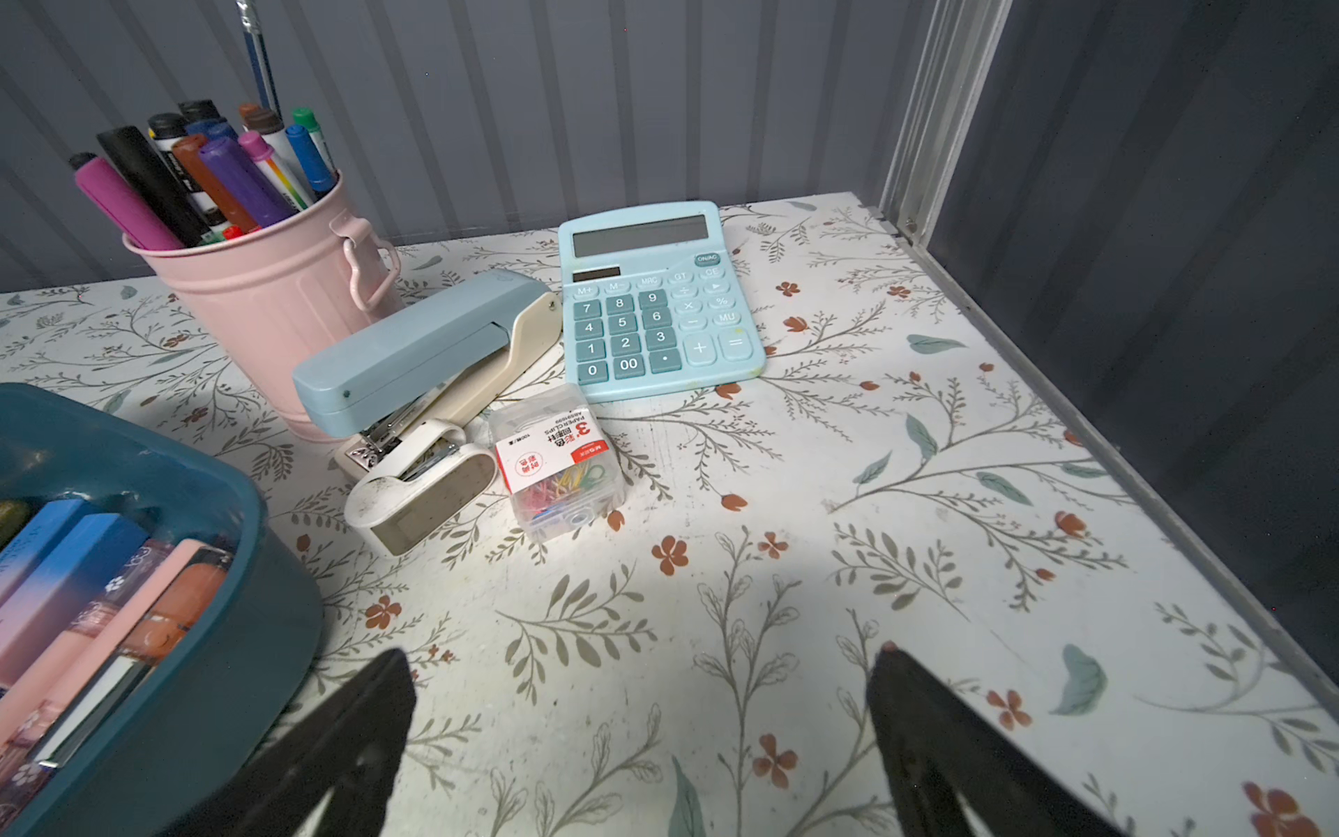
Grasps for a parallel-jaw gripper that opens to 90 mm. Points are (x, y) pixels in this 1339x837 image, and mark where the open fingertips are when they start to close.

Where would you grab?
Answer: [[522, 539], [596, 396]]

